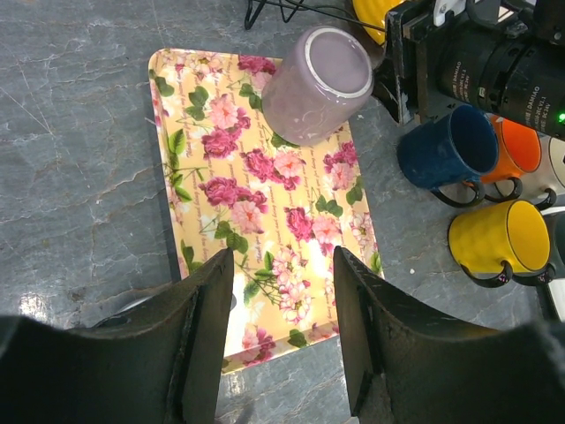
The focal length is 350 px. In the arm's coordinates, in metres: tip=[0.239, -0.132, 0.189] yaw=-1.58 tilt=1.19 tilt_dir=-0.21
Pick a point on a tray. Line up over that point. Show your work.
Tray: pixel (266, 213)
Where the gripper would land: (194, 282)
Gap right in the image ≈ 0.064 m
Gap up in the image ≈ 0.068 m
Image right, in the arm's axes = (cos(yaw), sin(yaw)) = (cos(-1.58), sin(-1.58)) = (-0.009, -1.000)
Image up, in the arm's axes = (-sin(yaw), cos(yaw)) = (1.000, -0.009)
Move = gap right × image right + gap up × image up = 0.064 × (-0.009, -1.000) + 0.068 × (1.000, -0.009) = (0.067, -0.065) m
Goal = tip + move = (0.239, -0.132) + (0.067, -0.065) = (0.306, -0.197) m
Length of the move = √(0.067² + (-0.065)²) = 0.093 m
Lined up to begin with (within 0.02 m)? 0.093 ≥ 0.02, so no
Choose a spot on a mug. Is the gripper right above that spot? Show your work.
Mug: pixel (318, 84)
Where the gripper would land: (194, 282)
Gap right in the image ≈ 0.073 m
Gap up in the image ≈ 0.161 m
Image right, in the arm's axes = (cos(yaw), sin(yaw)) = (cos(-1.58), sin(-1.58)) = (-0.009, -1.000)
Image up, in the arm's axes = (-sin(yaw), cos(yaw)) = (1.000, -0.009)
Move = gap right × image right + gap up × image up = 0.073 × (-0.009, -1.000) + 0.161 × (1.000, -0.009) = (0.160, -0.074) m
Goal = tip + move = (0.239, -0.132) + (0.160, -0.074) = (0.399, -0.206) m
Length of the move = √(0.160² + (-0.074)²) = 0.176 m
Lined up (within 0.02 m)? 0.176 ≥ 0.02, so no
